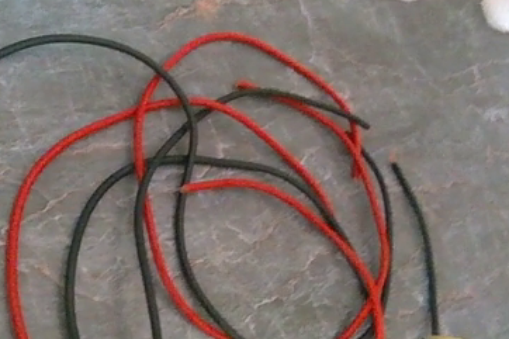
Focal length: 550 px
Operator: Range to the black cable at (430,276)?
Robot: 10.3 in
